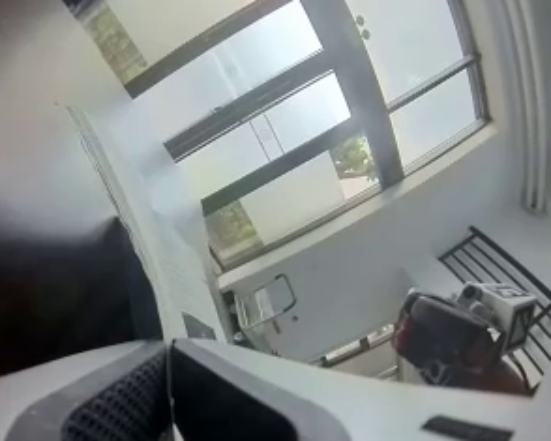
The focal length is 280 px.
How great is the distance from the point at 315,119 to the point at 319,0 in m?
1.261

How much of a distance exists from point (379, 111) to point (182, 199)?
10.702ft

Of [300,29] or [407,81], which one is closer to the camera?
[300,29]

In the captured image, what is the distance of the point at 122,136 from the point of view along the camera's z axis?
476 mm

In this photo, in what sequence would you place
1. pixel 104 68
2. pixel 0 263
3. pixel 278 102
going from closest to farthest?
pixel 0 263 < pixel 104 68 < pixel 278 102

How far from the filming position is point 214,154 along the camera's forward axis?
3.050 m

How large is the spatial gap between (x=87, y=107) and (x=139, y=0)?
2759mm

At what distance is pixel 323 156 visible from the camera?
3447 millimetres

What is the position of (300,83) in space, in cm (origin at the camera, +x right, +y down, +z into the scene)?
(33.5, -144.1, 297.2)

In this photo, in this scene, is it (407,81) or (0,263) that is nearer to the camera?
(0,263)

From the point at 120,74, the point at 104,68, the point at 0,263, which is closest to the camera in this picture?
the point at 0,263

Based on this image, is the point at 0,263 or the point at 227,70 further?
the point at 227,70

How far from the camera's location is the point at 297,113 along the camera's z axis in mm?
3121

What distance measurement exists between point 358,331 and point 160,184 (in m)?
4.733

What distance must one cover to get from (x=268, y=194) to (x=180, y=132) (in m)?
1.275

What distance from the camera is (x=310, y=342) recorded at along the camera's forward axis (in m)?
4.412

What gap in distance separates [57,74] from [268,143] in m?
2.949

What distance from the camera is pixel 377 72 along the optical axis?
10.443ft

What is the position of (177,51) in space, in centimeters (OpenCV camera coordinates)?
(-86.1, -167.7, 240.5)

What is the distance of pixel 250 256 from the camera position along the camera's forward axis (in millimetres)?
3773

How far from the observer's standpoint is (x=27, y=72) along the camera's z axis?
231mm

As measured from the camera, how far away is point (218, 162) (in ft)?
10.174

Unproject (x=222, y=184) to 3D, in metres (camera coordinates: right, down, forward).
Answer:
(-0.597, -0.409, 3.240)
